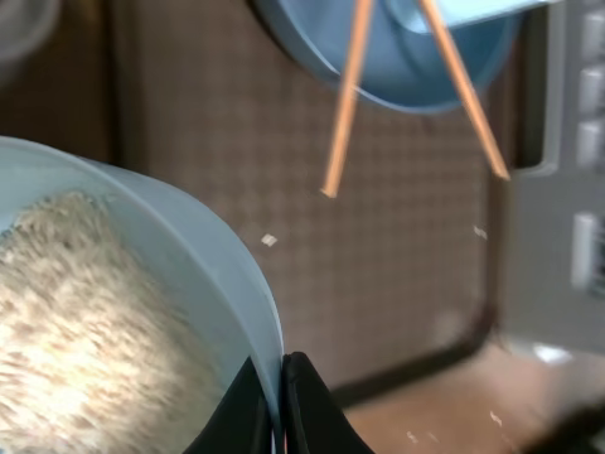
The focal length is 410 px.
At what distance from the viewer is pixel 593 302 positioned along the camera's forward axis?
32.7cm

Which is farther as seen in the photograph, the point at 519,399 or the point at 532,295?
the point at 519,399

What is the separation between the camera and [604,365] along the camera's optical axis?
51.6cm

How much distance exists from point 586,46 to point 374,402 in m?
0.309

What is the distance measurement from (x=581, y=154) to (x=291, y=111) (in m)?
0.234

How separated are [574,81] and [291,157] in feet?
0.783

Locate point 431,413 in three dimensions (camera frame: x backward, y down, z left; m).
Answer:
(-0.344, 0.154, -0.106)

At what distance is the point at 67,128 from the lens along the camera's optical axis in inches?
7.08

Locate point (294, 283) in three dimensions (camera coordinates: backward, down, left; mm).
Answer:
(-255, 35, 6)

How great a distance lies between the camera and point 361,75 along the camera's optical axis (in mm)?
264

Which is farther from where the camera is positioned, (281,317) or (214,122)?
(281,317)

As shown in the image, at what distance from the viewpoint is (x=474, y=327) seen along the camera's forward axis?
0.356 metres

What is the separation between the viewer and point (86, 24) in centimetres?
18.1

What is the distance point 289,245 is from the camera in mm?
250

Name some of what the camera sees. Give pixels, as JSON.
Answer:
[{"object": "pale bowl", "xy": [183, 278]}]

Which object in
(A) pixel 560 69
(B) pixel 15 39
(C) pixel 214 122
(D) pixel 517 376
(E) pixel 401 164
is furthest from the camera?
(D) pixel 517 376

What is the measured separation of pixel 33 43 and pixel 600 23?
1.213ft

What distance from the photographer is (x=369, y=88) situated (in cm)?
26.2
